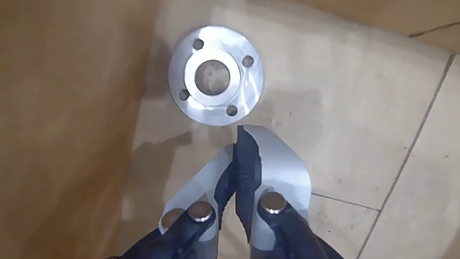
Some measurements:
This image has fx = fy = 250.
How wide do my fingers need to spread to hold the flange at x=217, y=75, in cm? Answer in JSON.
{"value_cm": 5.7}
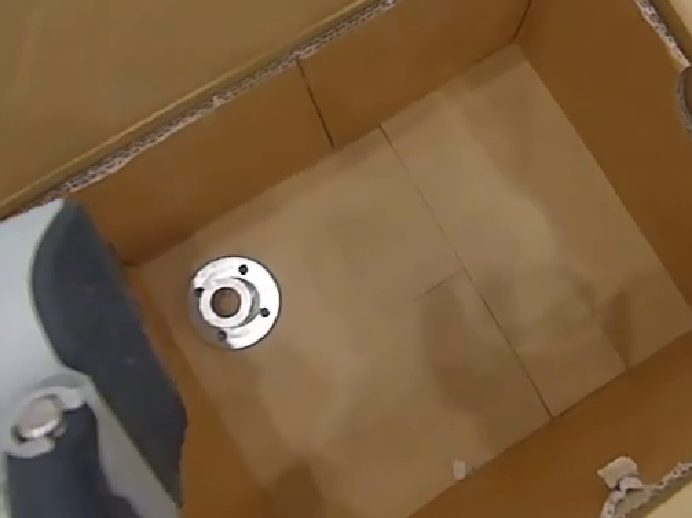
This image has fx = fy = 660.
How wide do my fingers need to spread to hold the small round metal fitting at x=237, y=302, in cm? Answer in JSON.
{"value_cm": 5.1}
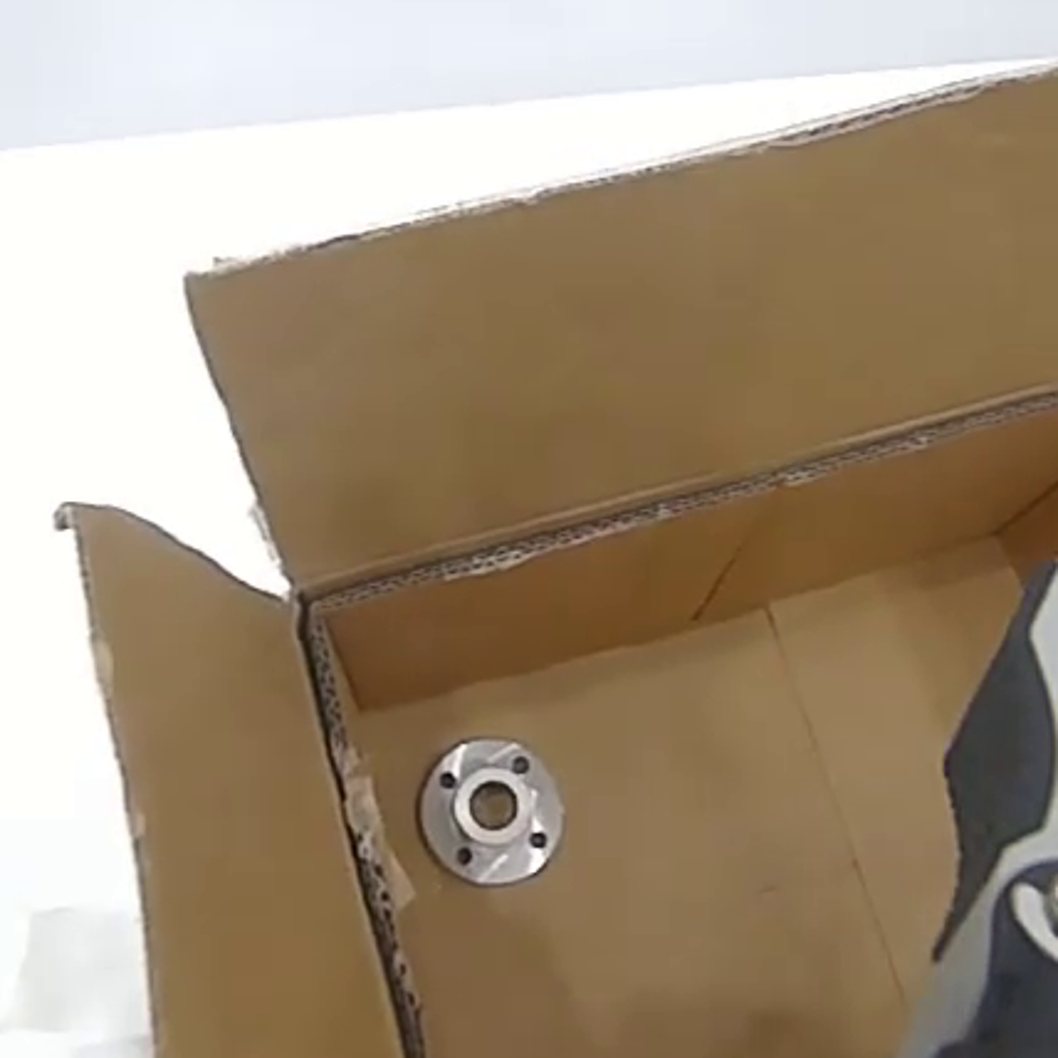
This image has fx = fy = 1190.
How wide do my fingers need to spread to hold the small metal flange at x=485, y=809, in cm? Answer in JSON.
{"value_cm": 5.7}
